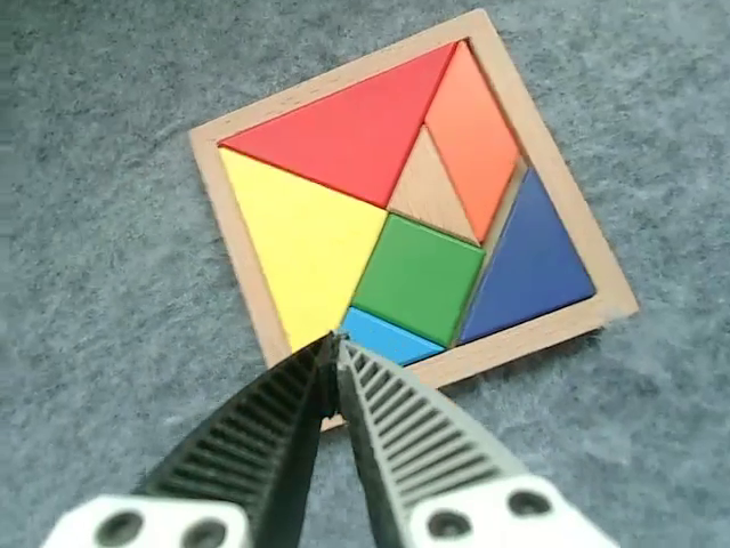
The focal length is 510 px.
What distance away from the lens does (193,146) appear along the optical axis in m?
0.194

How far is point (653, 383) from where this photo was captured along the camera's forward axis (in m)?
0.165

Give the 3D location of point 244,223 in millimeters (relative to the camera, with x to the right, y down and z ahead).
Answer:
(-43, -18, 185)

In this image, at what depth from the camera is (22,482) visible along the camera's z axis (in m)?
0.187

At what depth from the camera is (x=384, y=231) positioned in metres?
0.177

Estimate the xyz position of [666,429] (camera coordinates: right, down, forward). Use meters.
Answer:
(0.095, 0.049, 0.162)

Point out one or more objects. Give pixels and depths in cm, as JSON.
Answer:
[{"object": "square wooden tray", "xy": [343, 83], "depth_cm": 19.2}, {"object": "red triangle", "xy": [355, 127], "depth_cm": 18.6}, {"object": "orange parallelogram", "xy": [470, 137], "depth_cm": 18.0}, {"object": "yellow triangle", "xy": [299, 240], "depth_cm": 18.0}, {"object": "bare-wood triangle", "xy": [432, 188], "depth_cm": 18.0}, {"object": "green square", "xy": [421, 277], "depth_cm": 17.2}]

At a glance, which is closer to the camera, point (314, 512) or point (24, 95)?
point (314, 512)

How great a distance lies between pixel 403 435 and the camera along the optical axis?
0.299 ft

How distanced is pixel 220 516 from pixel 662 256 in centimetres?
16.1

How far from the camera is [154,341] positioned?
19.0 cm

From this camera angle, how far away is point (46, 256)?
7.98 inches

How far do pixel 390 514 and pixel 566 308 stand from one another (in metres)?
0.110

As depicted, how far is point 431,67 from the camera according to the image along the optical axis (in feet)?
0.615

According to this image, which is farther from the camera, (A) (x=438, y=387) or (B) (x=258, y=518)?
(A) (x=438, y=387)

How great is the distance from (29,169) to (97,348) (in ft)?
0.269

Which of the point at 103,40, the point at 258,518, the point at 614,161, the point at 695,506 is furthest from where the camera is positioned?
the point at 103,40
